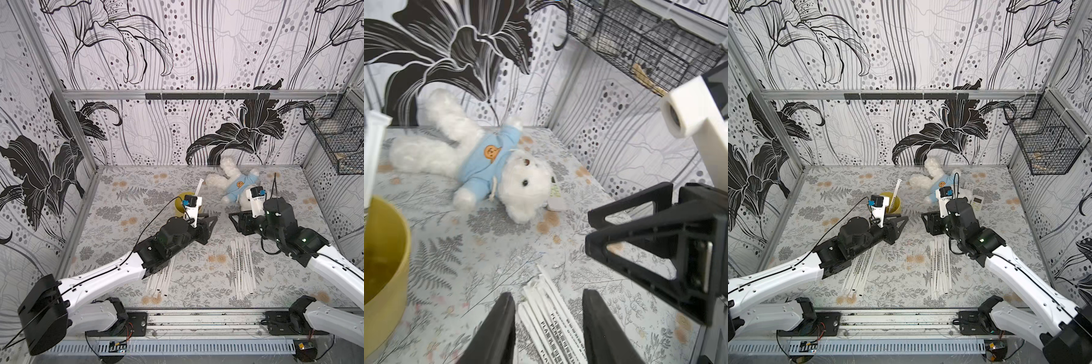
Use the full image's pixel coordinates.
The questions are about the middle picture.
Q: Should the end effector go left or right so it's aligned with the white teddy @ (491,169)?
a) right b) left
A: b)
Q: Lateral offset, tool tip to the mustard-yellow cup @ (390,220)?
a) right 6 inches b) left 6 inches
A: b)
